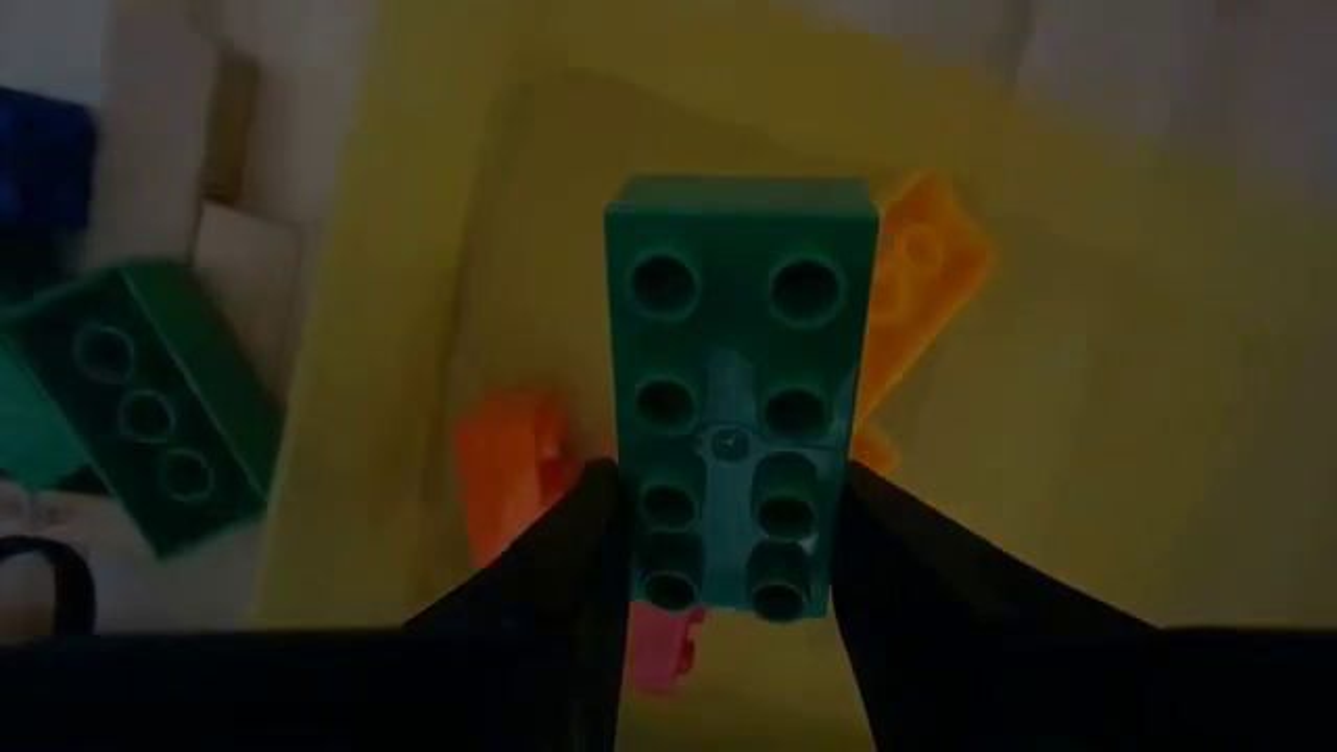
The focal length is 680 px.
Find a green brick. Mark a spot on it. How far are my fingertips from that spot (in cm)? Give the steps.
Where the fingertips would meet: at (735, 500), depth ≈ 11.0 cm
Green brick: at (740, 251), depth ≈ 7.8 cm
Forward = object depth - fingertip depth = 7.8 - 11.0 = -3.2 cm
Right of the fingertips ≈ -0.2 cm
Down from the fingertips ≈ -3.4 cm
Distance = √(forward² + right² + down²) = √((-3.2)² + (-0.2)² + (-3.4)²) = 4.7 cm
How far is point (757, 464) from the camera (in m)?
0.092
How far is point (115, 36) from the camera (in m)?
0.157
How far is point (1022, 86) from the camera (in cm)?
18.0
